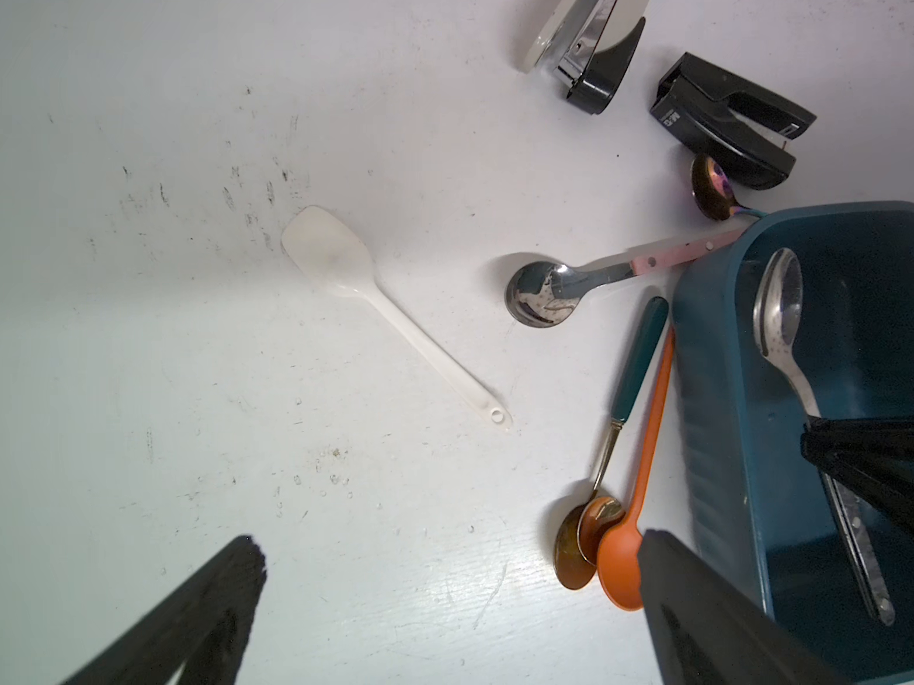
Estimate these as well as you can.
The matte orange spoon located at 628,529: left or right of the hand? -> right
How much further along its pointing direction must the tool tip go to reach the level of the matte orange spoon located at 628,529 (cm)? Roughly is fine. -> around 11 centimeters
